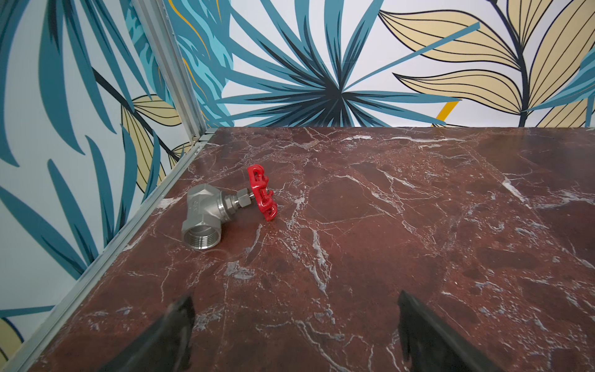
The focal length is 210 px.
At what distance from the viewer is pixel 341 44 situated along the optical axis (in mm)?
360

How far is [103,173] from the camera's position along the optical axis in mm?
293

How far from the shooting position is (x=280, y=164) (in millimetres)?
335

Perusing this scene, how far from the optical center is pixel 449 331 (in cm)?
7.0

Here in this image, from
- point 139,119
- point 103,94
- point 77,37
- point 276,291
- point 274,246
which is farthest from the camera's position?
point 139,119

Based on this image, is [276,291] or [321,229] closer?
[276,291]

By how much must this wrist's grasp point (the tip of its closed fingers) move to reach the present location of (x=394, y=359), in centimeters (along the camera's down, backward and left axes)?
(7.0, -5.8, -7.2)

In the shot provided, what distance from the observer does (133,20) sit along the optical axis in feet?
1.091

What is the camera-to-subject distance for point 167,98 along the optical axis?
0.408m

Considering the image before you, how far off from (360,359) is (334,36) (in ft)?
1.345

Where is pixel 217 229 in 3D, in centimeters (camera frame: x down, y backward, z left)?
(4.3, -21.9, 8.3)

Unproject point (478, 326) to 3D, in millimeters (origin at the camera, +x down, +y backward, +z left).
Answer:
(105, -165, -144)

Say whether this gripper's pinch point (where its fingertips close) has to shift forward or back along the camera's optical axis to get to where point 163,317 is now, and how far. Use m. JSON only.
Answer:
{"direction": "back", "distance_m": 0.018}

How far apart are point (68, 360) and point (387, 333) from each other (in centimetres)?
25.5

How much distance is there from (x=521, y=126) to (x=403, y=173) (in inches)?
12.26

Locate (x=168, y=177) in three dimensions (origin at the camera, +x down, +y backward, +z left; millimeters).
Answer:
(-11, -328, 203)

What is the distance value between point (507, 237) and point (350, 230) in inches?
6.42

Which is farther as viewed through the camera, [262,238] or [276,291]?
[262,238]

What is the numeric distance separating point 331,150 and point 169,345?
318mm

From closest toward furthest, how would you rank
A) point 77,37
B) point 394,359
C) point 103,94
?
point 394,359, point 77,37, point 103,94

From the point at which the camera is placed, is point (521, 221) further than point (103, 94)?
No

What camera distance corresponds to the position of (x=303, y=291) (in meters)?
0.192

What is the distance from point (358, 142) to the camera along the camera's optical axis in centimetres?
36.6

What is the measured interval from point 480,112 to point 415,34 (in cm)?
19.4

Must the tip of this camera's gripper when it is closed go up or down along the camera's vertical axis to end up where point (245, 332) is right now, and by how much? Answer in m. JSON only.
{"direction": "down", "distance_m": 0.063}

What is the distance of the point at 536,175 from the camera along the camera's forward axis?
0.283m

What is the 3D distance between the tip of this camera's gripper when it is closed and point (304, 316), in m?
0.099
